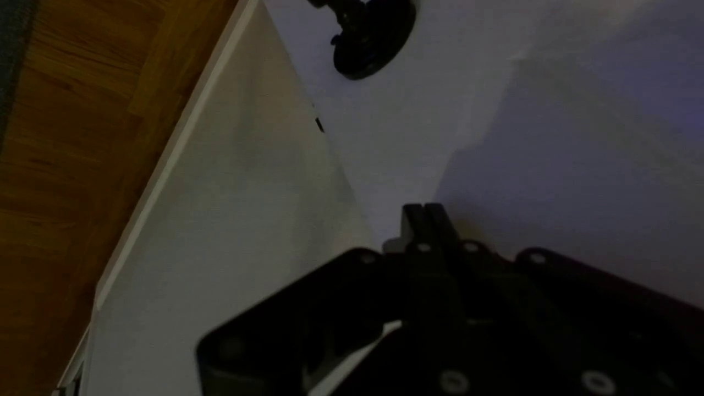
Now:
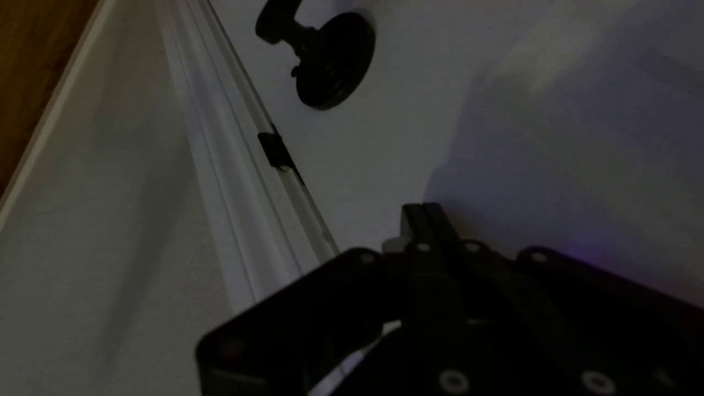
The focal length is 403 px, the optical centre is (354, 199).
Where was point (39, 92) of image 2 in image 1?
[172, 112]
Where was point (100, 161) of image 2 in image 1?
[248, 177]
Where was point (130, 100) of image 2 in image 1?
[272, 128]
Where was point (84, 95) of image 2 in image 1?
[218, 118]
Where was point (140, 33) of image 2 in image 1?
[274, 70]
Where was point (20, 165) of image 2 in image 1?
[156, 173]
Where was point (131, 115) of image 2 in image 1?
[276, 141]
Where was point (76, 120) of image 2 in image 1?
[212, 139]
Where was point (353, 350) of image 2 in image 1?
on the gripper
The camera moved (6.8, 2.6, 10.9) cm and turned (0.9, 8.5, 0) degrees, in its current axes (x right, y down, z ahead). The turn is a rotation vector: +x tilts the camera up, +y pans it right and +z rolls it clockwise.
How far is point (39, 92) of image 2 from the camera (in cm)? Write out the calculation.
Same point in image 1: (172, 112)
Lens distortion: small
Without the rotation = (172, 112) rotated by (-0.9, -8.5, 0) degrees = (95, 112)
Disparity in x = 95 - 39 = 56 px
Pixels from centre = 95 - 354 = -259 px
Depth = (focal length * move right - pixels from centre * move ahead) / disparity = (403 * 6.8 - (-259) * 10.9) / 56 = (2740.4 - (-2823.1)) / 56 = 5563.5 / 56 = 99.3 cm
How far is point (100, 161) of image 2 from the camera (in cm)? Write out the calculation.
Same point in image 1: (248, 177)
Lens distortion: small
Without the rotation = (248, 177) rotated by (-0.9, -8.5, 0) degrees = (181, 182)
Disparity in x = 181 - 100 = 81 px
Pixels from centre = 181 - 354 = -173 px
Depth = (focal length * move right - pixels from centre * move ahead) / disparity = (403 * 6.8 - (-173) * 10.9) / 81 = (2740.4 - (-1885.7)) / 81 = 4626.1 / 81 = 57.1 cm
